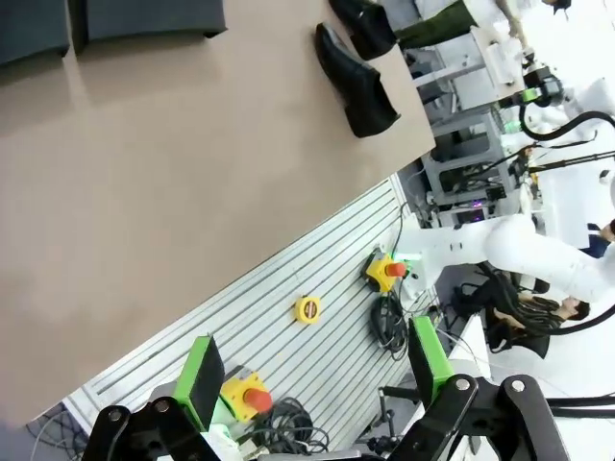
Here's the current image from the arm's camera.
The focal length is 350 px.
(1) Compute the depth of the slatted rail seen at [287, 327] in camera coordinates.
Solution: 29 in
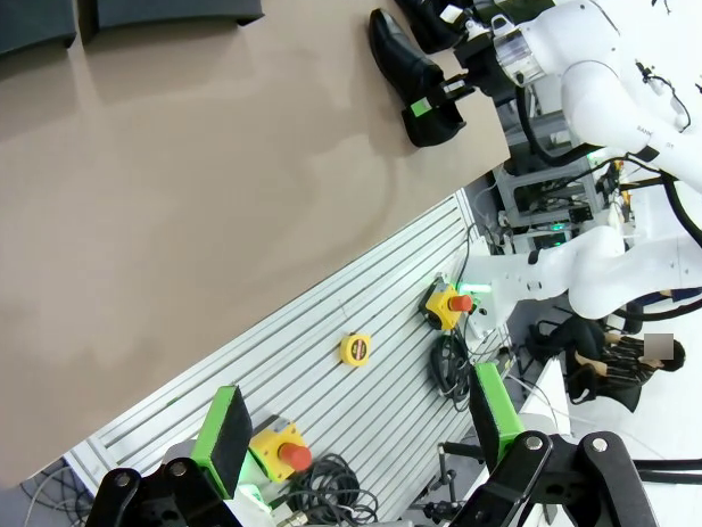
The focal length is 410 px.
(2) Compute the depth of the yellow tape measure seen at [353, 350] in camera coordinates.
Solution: 29 in
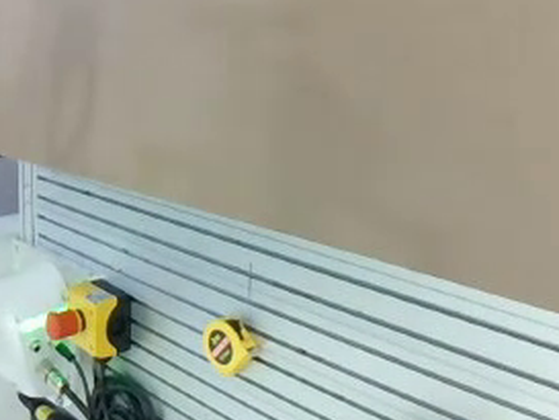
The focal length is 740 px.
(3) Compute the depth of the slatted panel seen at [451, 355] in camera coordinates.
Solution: 24 in
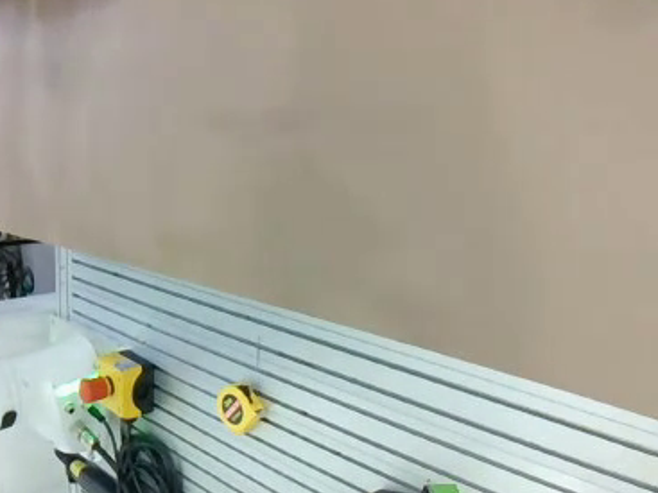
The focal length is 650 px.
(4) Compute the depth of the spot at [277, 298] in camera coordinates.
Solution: 21 in
